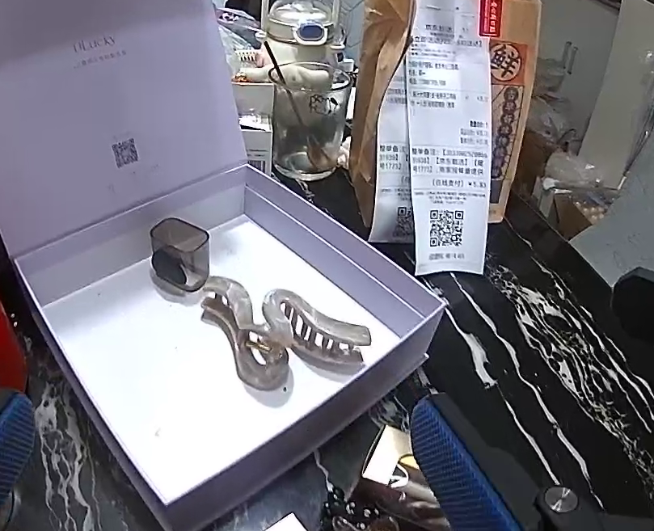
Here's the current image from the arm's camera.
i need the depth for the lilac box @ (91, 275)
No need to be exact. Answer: around 37 cm
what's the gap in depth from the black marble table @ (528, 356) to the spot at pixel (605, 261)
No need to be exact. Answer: around 49 cm
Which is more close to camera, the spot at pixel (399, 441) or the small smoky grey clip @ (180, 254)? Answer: the spot at pixel (399, 441)
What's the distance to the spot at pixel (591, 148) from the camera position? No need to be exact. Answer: around 170 cm
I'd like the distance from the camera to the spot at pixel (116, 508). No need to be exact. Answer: around 25 cm
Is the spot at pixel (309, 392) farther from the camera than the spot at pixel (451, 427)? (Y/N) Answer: Y
